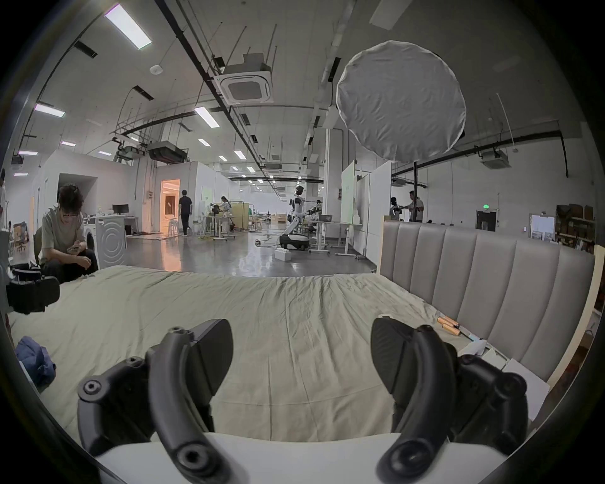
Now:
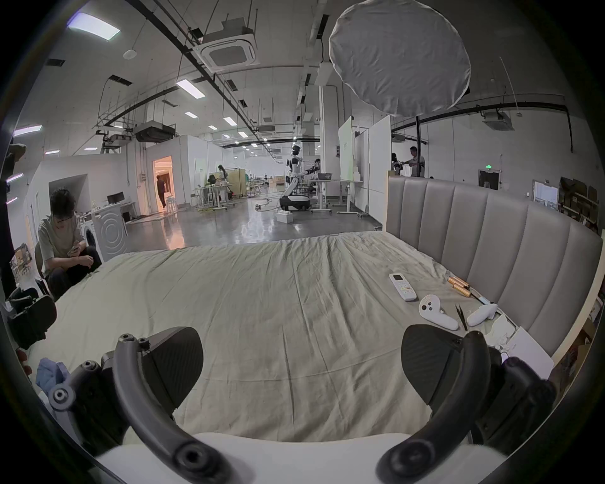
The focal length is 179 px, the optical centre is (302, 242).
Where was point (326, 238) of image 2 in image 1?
[320, 278]
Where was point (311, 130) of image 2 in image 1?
[315, 172]
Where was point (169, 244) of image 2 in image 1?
[166, 266]
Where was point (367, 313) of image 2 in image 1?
[353, 351]
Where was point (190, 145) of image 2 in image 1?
[199, 172]
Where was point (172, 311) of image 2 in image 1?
[163, 328]
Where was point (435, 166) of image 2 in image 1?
[434, 210]
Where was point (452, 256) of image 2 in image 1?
[443, 297]
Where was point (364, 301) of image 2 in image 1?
[351, 339]
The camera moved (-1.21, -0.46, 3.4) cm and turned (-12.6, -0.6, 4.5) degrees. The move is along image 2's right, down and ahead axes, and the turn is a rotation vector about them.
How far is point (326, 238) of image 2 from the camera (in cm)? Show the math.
Same point in image 1: (320, 278)
Lens distortion: small
Without the rotation = (320, 278) rotated by (12.6, 0.6, -4.5) degrees = (323, 237)
Shift in x = 323 - 326 = -3 px, too small to triangulate
Depth: about 97.7 cm
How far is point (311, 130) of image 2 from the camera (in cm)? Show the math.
Same point in image 1: (315, 172)
Lens distortion: too large to triangulate
Depth: about 620.9 cm
